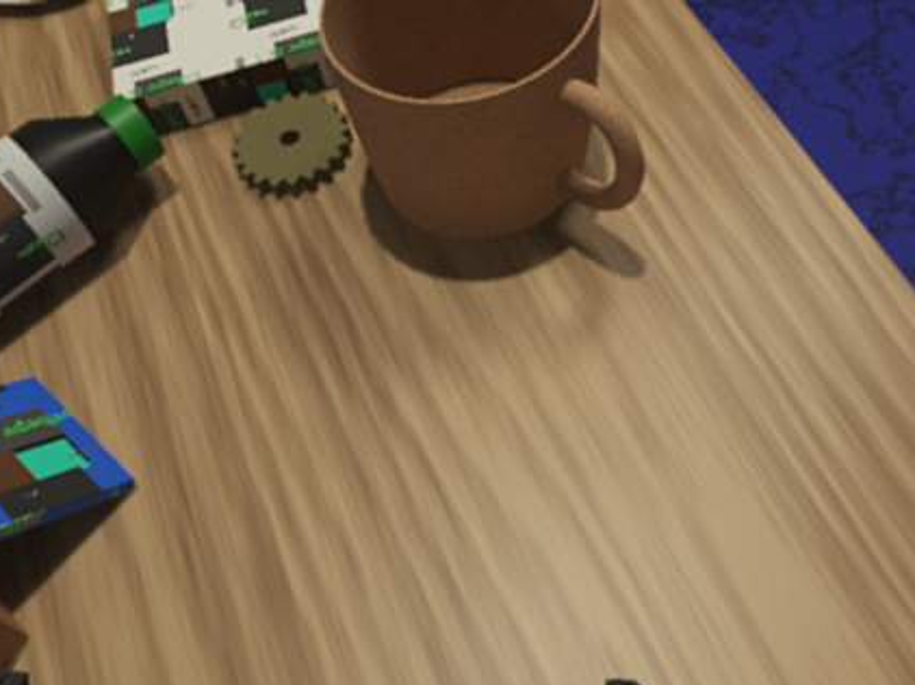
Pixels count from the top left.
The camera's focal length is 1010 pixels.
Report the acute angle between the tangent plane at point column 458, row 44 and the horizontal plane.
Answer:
83°
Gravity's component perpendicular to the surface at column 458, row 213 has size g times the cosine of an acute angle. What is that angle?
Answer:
82°
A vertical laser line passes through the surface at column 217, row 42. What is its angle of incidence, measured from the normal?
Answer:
0°
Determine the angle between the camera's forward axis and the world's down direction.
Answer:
33°
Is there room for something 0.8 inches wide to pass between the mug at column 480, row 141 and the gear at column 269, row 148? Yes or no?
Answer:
no
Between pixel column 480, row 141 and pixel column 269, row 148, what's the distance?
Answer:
4.9 inches
